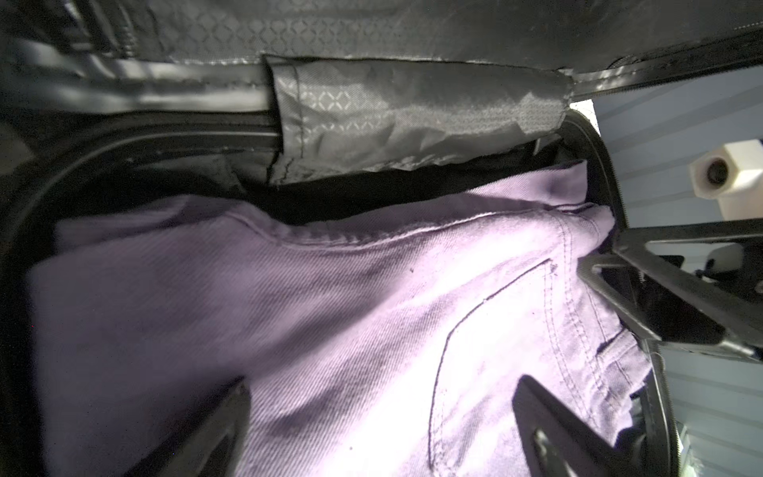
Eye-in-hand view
Question: I'm teleoperating. How do I nudge the gripper in its own frame to get to the grey garment at pixel (x=369, y=116)? Reply in plain English.
Answer: Looks like 0.1 inches left, 3.1 inches up and 2.6 inches forward.

Question: How far back from the lens is the purple garment at pixel (x=382, y=320)? Reply in plain English.
Answer: Estimated at 5.0 inches.

